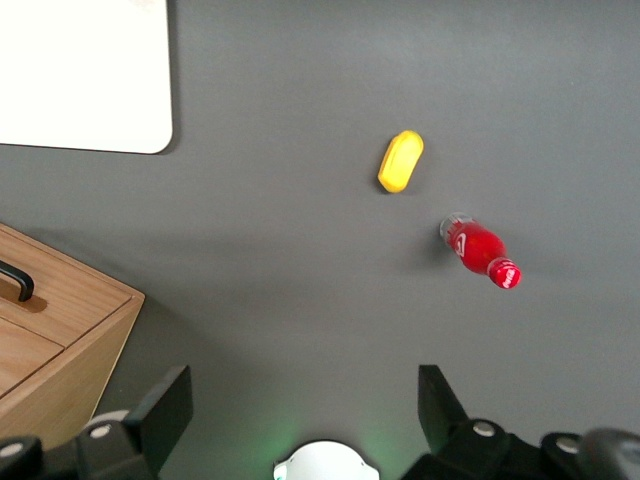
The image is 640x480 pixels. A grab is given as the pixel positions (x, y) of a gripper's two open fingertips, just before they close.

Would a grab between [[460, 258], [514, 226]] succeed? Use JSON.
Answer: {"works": false, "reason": "misses"}

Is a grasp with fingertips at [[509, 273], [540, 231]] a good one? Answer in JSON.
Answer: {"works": false, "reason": "finger_hits_object"}

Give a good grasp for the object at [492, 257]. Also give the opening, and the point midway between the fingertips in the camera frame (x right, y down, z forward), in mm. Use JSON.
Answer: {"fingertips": [[480, 286], [509, 244]], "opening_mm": 53, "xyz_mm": [180, 27, 408]}

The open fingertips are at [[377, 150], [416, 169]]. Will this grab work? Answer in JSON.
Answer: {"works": true}

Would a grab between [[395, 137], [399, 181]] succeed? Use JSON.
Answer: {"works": false, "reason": "too_narrow"}

